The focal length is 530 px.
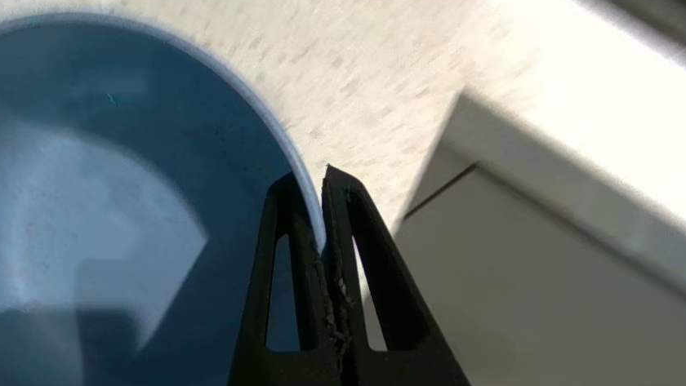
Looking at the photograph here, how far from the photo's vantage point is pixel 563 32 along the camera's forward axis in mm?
301

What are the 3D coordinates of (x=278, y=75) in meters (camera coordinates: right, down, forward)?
(-0.030, -0.054, 0.242)

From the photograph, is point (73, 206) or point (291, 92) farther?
point (291, 92)

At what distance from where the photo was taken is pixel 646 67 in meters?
0.308

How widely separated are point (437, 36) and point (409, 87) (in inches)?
1.43

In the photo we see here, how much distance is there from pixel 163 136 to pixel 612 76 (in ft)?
0.804

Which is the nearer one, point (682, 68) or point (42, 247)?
point (42, 247)

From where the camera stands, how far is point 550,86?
11.18 inches

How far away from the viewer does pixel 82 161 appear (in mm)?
160

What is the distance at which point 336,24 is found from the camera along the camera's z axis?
0.262 metres

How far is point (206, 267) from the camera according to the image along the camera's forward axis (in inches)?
6.43

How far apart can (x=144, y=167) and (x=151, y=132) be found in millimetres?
13

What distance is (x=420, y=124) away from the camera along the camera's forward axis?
0.255 m

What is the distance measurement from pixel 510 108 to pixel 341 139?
90 mm

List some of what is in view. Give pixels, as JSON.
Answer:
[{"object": "pale blue bowl", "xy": [41, 237]}]

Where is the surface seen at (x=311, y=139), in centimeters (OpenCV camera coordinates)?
(-1.5, -2.4, 23.6)

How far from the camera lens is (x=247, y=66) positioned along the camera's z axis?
0.241 m

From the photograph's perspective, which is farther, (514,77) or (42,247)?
(514,77)
